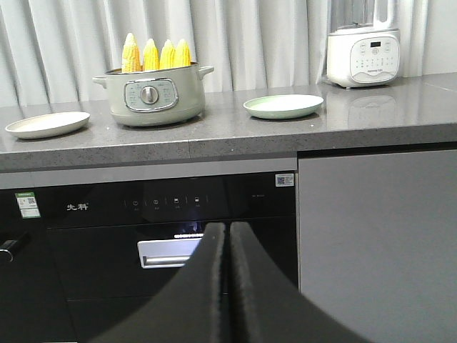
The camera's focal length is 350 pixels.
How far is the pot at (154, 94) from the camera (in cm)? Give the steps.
True size ≈ 12.6 cm
Edges: (153, 70), (157, 124)
Apparent size = sqrt((157 - 153)^2 + (124 - 70)^2) = 54 px
Depth = focal length * true size / apparent size = 350 * 12.6 / 54 = 81.7 cm
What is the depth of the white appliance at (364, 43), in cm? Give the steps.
True size ≈ 21.2 cm
Edges: (328, 43), (399, 43)
Apparent size = 399 - 328 = 71 px
Depth = focal length * true size / apparent size = 350 * 21.2 / 71 = 104.5 cm
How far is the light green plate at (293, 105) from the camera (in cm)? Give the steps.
True size ≈ 19.0 cm
Edges: (246, 109), (321, 104)
Apparent size = sqrt((321 - 246)^2 + (109 - 104)^2) = 75 px
Depth = focal length * true size / apparent size = 350 * 19.0 / 75 = 88.7 cm
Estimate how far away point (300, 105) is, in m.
0.927
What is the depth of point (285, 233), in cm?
86.1
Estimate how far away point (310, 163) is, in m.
0.787
